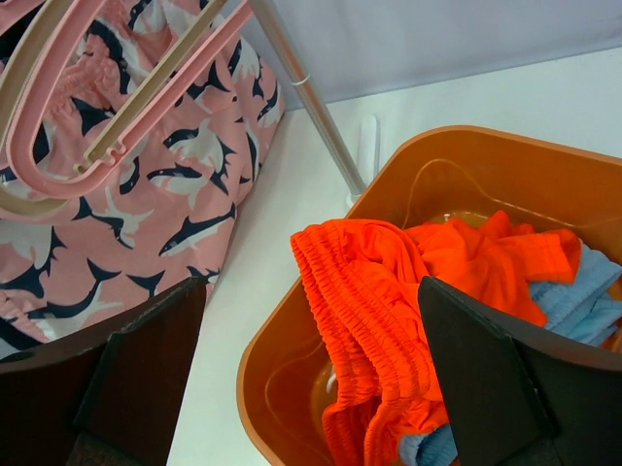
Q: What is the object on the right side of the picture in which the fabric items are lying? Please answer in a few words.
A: An orange-brown plastic bin
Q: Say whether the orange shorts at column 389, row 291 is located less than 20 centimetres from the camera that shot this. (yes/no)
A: No.
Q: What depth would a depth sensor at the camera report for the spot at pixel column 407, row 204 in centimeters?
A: 48.1 centimetres.
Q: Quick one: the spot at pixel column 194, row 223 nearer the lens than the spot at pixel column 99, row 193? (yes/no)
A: No.
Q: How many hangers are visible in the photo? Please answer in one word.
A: Two
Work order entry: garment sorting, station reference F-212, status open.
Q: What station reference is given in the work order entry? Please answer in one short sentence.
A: The station reference is F-212.
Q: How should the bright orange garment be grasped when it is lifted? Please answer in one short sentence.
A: Pinch a thick fold of the fabric firmly and lift it slowly so that it does not catch on anything.
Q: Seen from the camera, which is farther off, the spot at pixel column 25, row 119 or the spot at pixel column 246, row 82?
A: The spot at pixel column 246, row 82.
